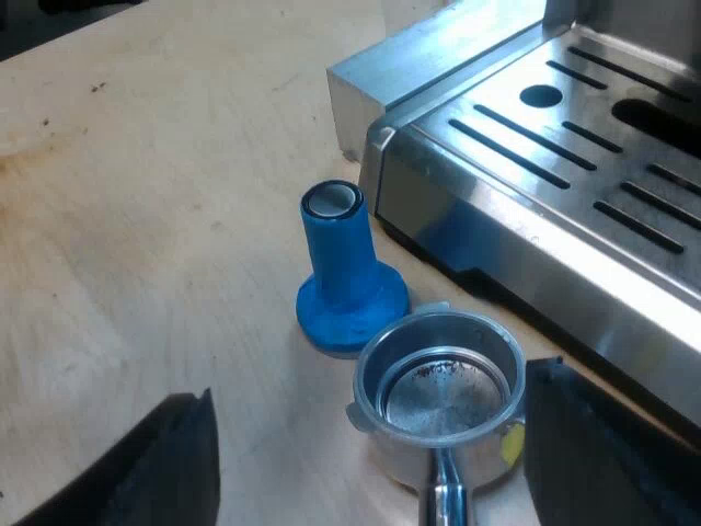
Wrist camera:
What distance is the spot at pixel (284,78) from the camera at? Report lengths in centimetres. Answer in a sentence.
The spot at pixel (284,78) sits about 45.4 centimetres away.
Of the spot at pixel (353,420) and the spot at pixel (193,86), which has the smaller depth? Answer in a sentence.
The spot at pixel (353,420) is nearer.
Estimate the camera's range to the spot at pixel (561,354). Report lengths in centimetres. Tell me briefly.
Looks like 27.8 centimetres.
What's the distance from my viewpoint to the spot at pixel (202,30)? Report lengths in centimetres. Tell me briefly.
Estimated at 51.6 centimetres.
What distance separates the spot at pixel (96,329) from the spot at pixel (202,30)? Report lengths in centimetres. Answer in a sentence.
That's roughly 29.1 centimetres.
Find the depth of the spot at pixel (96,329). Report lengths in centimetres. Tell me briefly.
Looks like 31.9 centimetres.
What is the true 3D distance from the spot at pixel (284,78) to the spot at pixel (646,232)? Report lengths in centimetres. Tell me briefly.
Roughly 28.7 centimetres.
